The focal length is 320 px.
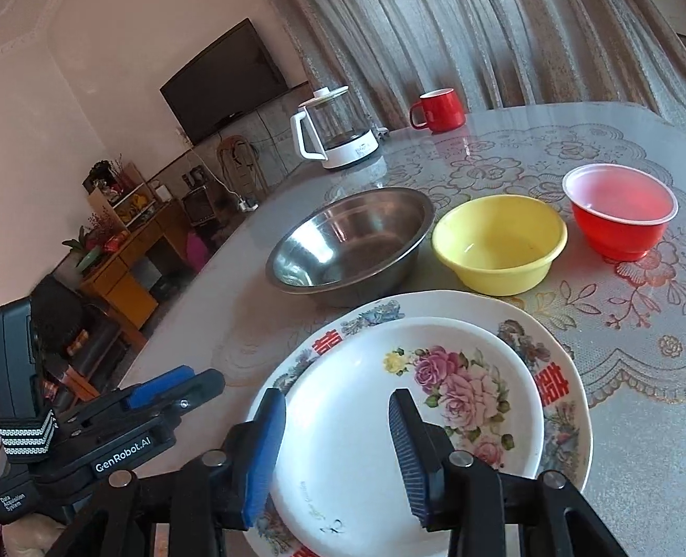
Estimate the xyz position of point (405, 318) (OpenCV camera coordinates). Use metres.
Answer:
(0.042, 0.026, 0.210)

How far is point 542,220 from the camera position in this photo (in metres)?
0.237

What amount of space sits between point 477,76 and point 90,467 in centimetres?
194.8

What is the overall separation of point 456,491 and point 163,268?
3.439m

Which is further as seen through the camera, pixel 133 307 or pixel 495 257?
pixel 133 307

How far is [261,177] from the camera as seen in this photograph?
228.6 cm

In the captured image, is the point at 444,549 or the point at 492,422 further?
the point at 492,422

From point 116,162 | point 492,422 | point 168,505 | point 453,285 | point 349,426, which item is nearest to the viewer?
point 168,505

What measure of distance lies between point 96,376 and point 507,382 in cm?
290.4

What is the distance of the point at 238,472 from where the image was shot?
70 millimetres

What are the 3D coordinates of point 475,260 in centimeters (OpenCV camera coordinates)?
(12.0, -1.8, 27.8)

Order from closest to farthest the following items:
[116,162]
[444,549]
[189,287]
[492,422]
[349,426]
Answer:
[444,549] → [492,422] → [349,426] → [189,287] → [116,162]

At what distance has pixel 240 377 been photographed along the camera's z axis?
0.292m

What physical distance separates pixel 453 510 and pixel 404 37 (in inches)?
74.92

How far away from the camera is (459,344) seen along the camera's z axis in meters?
0.186

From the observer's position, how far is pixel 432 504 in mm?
61

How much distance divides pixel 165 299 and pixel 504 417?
122.09 inches

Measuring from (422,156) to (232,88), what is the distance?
6.381ft

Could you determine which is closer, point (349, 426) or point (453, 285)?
point (349, 426)

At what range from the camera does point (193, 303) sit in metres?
0.473

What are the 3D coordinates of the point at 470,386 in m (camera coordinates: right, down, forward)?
(0.076, 0.062, 0.171)

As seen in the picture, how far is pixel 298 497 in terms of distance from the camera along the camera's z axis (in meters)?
0.149

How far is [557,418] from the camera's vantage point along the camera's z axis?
0.118 meters
